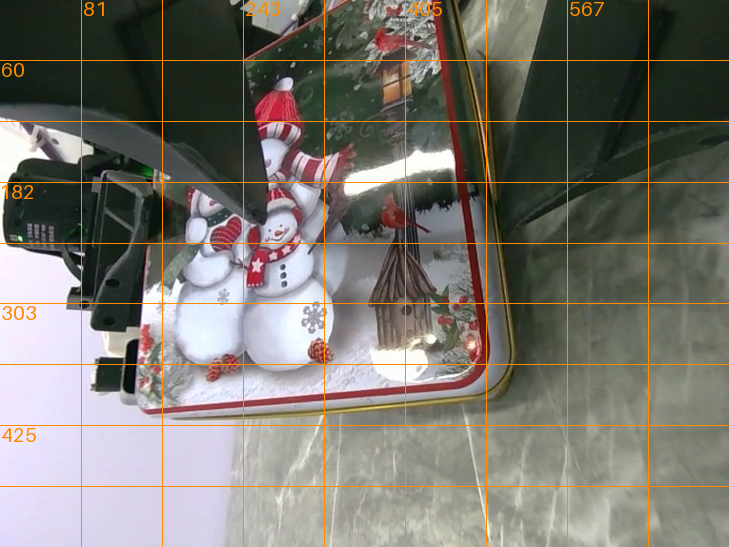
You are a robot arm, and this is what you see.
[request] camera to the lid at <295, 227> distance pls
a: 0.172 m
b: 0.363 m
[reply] a
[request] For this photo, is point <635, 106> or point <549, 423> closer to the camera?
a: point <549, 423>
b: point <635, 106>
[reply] b
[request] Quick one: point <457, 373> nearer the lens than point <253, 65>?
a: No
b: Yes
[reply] b
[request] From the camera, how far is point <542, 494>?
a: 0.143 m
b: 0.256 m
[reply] a
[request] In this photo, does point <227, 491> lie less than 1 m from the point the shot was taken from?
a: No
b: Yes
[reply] b
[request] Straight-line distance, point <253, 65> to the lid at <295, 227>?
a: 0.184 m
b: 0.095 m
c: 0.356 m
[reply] b
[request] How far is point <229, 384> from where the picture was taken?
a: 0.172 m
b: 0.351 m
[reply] a
